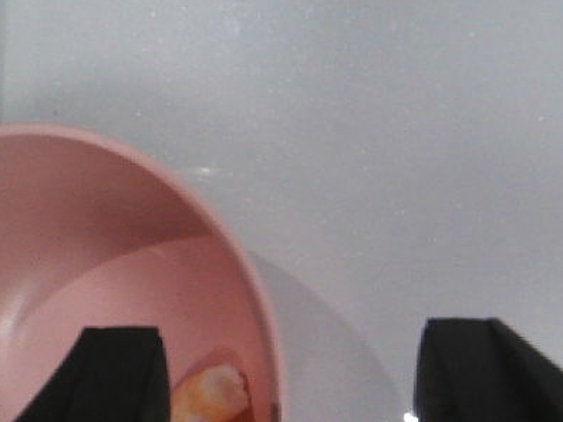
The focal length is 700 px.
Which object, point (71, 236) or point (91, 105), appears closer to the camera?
point (71, 236)

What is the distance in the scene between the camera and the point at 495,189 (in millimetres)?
204

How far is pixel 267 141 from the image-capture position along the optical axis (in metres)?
0.22

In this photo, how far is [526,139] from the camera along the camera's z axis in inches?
7.97

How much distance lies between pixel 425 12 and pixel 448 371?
0.458 ft

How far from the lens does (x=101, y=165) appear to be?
0.18 meters

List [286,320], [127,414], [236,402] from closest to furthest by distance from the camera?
1. [127,414]
2. [236,402]
3. [286,320]

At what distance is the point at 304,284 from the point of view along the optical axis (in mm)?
215

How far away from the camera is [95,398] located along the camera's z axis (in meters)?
0.10

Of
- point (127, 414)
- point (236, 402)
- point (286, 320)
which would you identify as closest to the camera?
point (127, 414)

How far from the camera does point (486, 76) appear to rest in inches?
8.10

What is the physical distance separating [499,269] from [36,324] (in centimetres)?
14.3

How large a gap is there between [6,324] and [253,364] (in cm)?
8.2

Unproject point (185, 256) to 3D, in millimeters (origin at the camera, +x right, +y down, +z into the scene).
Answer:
(-29, 14, 210)

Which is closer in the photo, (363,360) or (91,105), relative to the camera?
(363,360)

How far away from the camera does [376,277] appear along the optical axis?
21.1 cm

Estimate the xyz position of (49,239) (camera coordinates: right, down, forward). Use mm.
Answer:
(-69, 8, 208)

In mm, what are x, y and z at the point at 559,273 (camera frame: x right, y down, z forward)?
(78, 17, 199)

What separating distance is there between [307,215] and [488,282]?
0.06 meters

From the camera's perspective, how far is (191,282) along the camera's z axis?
211 mm

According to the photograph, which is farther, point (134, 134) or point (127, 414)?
point (134, 134)

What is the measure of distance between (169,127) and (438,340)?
0.14 metres
